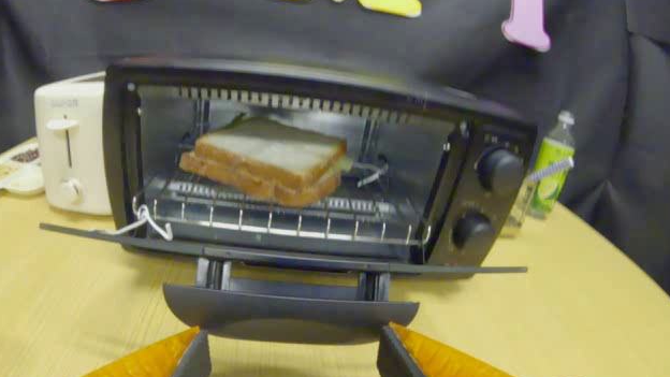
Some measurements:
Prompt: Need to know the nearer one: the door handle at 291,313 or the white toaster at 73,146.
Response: door handle

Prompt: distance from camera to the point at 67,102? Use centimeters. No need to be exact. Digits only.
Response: 24

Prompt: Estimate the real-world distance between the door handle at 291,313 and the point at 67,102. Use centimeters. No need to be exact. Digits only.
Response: 29

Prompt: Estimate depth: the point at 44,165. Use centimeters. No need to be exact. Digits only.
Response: 26

